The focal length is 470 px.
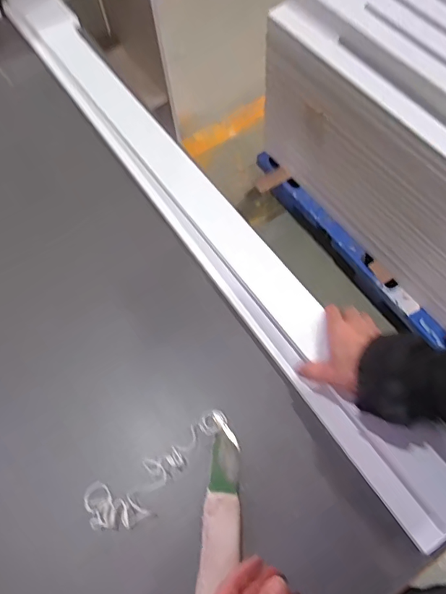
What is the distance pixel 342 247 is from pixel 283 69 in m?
0.55

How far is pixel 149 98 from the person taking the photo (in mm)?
1473

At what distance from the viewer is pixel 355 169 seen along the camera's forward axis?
4.219ft

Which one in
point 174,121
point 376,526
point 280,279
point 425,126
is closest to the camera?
point 376,526

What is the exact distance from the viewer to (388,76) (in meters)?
1.08

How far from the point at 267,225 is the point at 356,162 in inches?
20.57

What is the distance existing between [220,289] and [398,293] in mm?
898

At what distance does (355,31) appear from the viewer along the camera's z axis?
113.8 cm

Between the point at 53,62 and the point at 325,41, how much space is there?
2.137ft

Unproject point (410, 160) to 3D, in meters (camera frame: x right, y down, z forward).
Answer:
(0.439, -0.318, 1.087)

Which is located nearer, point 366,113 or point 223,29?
point 366,113

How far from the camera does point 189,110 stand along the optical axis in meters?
1.90

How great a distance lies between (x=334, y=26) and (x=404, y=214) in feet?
1.62

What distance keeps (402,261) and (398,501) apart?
0.93 metres

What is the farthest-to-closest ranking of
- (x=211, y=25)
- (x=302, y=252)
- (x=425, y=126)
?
(x=211, y=25) > (x=302, y=252) > (x=425, y=126)

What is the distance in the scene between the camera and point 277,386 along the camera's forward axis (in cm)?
61.3

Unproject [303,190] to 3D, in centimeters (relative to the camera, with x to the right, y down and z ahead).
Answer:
(26.9, -34.9, 154.3)

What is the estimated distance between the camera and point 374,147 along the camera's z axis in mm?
1174

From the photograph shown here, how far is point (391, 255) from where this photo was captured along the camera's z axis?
1353 millimetres

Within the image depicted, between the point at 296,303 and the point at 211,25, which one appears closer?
the point at 296,303

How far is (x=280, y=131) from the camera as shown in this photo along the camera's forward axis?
1.46m

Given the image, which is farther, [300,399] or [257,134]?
[257,134]

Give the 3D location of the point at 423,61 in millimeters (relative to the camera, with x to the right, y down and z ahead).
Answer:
(447, -521, 1042)
